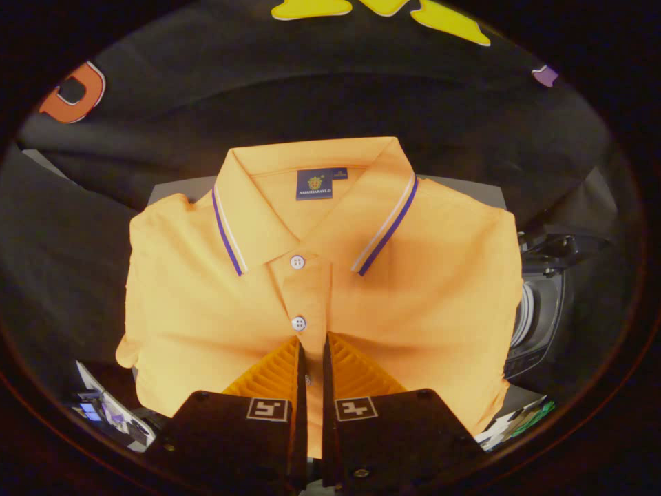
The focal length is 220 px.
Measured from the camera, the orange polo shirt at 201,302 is 14.4 cm away.
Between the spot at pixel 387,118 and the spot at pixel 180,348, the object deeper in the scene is the spot at pixel 387,118.
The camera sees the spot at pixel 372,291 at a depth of 14.0 cm.
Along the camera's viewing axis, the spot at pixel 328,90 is 34.2 cm out.
